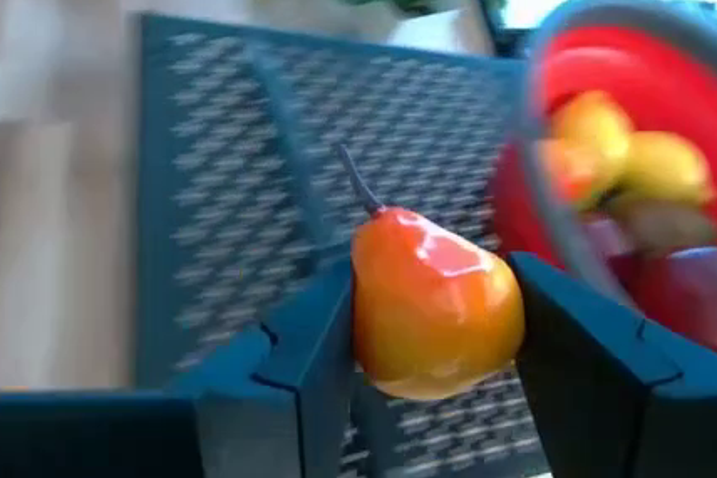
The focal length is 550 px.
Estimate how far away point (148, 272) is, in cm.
19.5
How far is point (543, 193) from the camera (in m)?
0.182
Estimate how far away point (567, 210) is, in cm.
17.9
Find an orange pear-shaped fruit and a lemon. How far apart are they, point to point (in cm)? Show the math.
Orange pear-shaped fruit: at (438, 296), depth: about 8.6 cm
Lemon: at (665, 170), depth: about 27.3 cm
Offset in the image plane: about 13.4 cm
Depth offset = 27.3 - 8.6 = 18.7 cm
Distance = sqrt(offset in the image plane^2 + depth offset^2) = sqrt(13.4^2 + 18.7^2) = 23.0 cm
